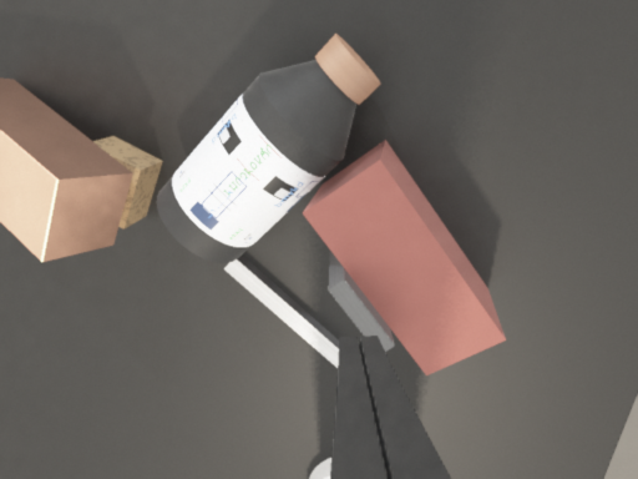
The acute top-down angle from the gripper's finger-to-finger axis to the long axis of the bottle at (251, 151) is 43 deg.
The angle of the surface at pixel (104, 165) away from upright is 0 deg.
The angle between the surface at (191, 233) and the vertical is 86 deg.
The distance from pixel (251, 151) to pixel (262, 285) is 0.108 m.
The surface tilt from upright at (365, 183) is 90 deg.
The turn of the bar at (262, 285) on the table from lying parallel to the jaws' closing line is 44 deg.
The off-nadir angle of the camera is 25 deg.
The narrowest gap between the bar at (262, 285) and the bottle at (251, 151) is 0.016 m.
